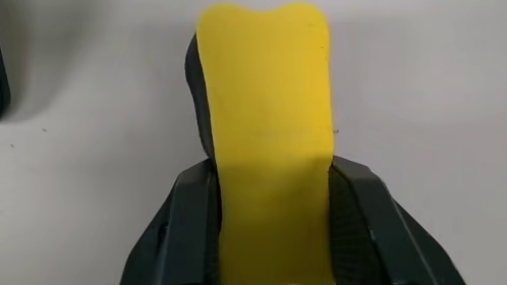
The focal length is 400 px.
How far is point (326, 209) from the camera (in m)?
0.09
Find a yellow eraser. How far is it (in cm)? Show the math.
Pixel: (263, 59)
Edges: (215, 153), (333, 148)
Size in pixels = √((333 − 215)² + (153 − 148)²) = 118 px
Physical size ≈ 2.6 cm
Depth = focal length × physical size / size in pixels = 400 × 2.6 / 118 = 8.8 cm
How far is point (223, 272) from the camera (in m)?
0.09
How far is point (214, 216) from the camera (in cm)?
7.8
